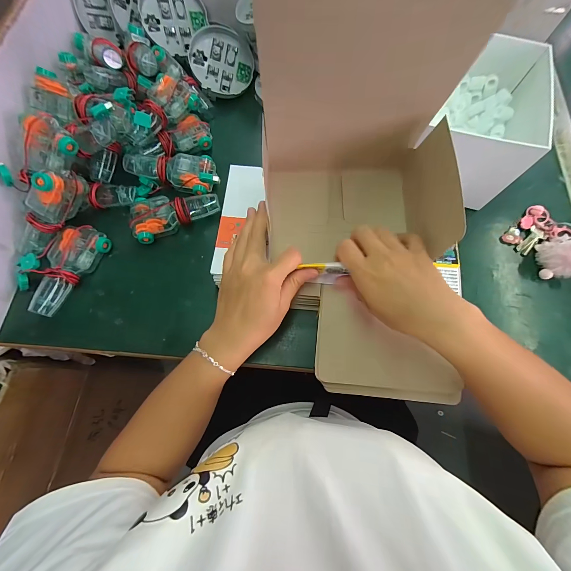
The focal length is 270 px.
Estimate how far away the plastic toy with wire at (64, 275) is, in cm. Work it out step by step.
Edges: (94, 229), (28, 311)
Real size ≈ 13.8 cm
Size in pixels = sqrt((94 - 28)^2 + (311 - 229)^2) = 105 px
Distance = focal length * real size / size in pixels = 270 * 13.8 / 105 = 35.5 cm
